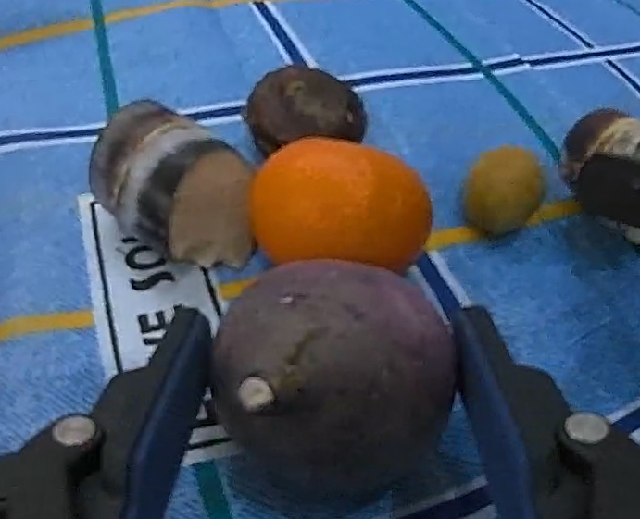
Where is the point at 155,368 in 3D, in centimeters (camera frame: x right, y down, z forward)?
(-2.9, 2.0, 9.7)

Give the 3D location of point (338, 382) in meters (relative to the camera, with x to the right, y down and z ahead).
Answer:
(0.003, 0.021, 0.096)

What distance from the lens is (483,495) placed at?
12.4 centimetres

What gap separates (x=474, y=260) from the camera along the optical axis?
0.168m

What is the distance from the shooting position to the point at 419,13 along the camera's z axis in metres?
0.258

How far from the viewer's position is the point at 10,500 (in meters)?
0.064

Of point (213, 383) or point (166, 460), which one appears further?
point (213, 383)

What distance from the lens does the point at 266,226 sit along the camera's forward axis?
14.0cm

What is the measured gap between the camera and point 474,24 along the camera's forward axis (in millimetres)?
256

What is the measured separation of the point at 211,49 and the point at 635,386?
0.206m

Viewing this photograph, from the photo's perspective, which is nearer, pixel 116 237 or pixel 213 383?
pixel 213 383

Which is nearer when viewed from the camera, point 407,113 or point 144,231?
point 144,231

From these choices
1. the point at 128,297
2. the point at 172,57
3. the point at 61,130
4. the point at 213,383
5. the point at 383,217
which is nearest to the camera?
the point at 213,383

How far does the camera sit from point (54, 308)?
0.492 ft

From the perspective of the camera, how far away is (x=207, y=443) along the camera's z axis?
0.131 meters

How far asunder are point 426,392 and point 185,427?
0.044m

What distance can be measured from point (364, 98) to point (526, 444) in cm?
16.1

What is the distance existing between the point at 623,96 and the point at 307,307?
206 mm

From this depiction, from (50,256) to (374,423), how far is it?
0.115m

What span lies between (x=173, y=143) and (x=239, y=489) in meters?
0.089

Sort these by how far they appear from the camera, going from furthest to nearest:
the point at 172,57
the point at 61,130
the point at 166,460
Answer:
the point at 172,57
the point at 61,130
the point at 166,460

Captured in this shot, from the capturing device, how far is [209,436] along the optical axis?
13.3 cm

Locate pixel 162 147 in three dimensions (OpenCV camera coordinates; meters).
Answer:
(-0.042, -0.029, 0.143)
